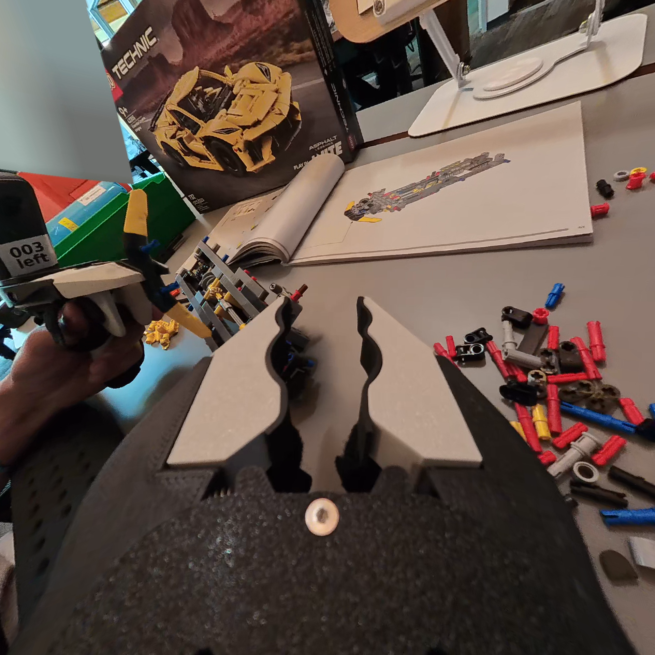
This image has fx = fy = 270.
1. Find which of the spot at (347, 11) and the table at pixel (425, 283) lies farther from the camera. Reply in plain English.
The spot at (347, 11) is further away.
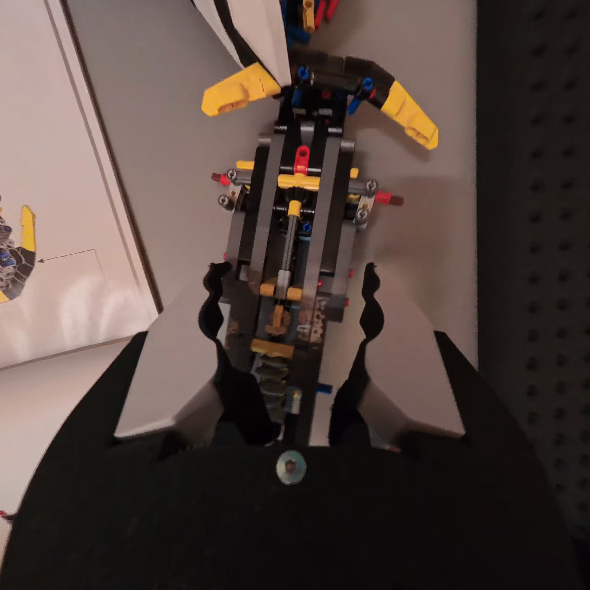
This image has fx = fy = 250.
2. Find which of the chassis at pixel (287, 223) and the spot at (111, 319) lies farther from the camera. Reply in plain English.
The spot at (111, 319) is further away.
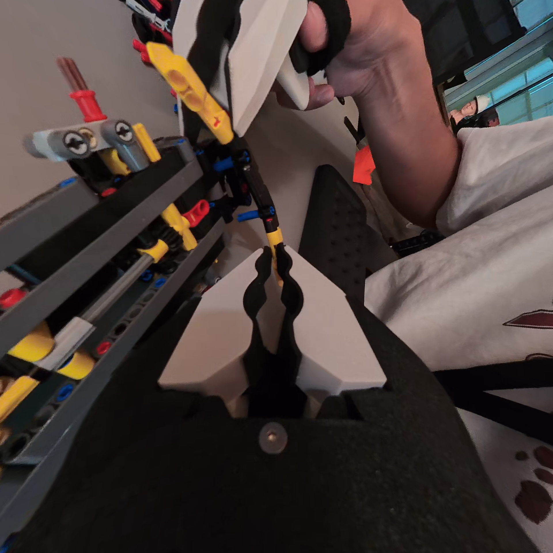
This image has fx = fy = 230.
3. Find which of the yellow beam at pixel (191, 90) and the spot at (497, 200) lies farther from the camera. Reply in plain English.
The spot at (497, 200) is further away.
